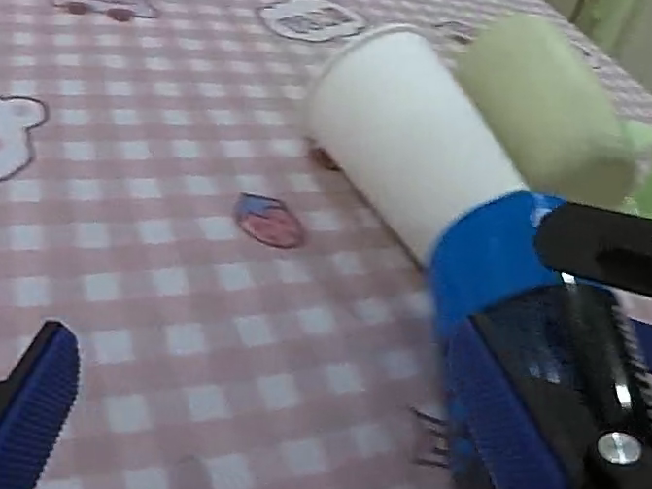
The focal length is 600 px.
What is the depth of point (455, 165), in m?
0.216
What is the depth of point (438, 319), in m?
0.199
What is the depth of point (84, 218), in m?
0.217
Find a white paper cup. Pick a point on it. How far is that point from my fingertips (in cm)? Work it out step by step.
Where the fingertips would meet: at (260, 327), depth ≈ 13.1 cm
White paper cup: at (389, 110), depth ≈ 23.1 cm
Forward = object depth - fingertip depth = 23.1 - 13.1 = 10.0 cm
Right of the fingertips ≈ 5.0 cm
Down from the fingertips ≈ -5.8 cm
Distance = √(forward² + right² + down²) = √(10.0² + 5.0² + (-5.8)²) = 12.6 cm
